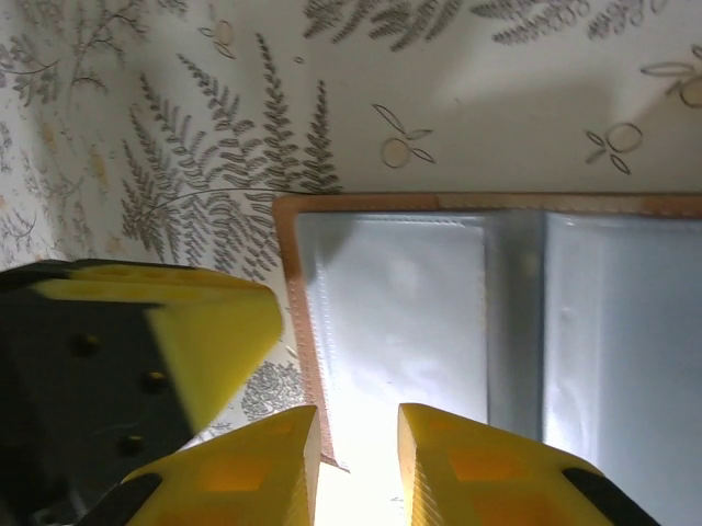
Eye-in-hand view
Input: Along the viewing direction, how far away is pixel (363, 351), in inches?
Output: Estimated at 5.1 inches.
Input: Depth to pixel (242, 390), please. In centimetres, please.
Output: 20.3 centimetres.
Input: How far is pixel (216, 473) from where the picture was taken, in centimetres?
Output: Pixel (216, 473) sits about 7.0 centimetres away.
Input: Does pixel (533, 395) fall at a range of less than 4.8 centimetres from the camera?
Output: No
